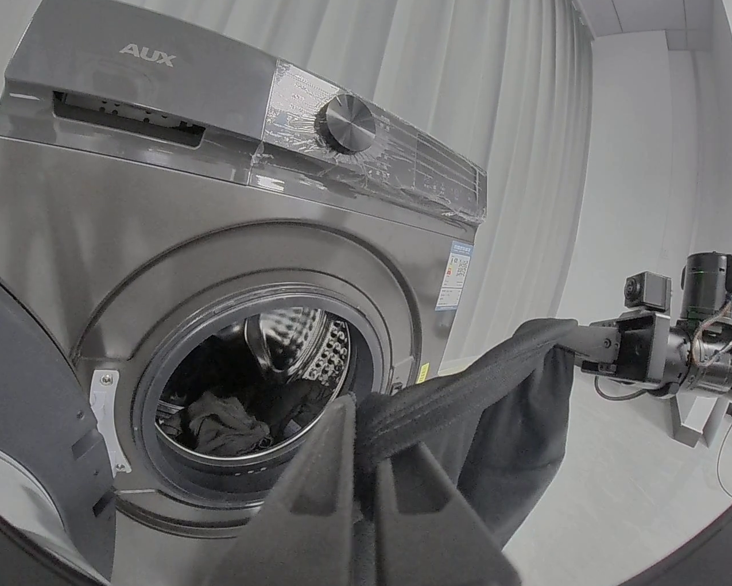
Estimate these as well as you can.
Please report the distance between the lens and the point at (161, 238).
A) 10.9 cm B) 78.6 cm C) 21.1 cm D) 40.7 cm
C
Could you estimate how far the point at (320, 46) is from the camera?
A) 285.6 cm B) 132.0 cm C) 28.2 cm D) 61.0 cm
D
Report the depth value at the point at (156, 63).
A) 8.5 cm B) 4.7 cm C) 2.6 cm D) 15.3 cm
D
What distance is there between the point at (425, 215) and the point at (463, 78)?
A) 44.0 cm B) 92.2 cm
B
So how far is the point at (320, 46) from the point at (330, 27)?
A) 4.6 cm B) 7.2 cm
B
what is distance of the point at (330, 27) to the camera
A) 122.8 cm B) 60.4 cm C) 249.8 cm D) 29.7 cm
B
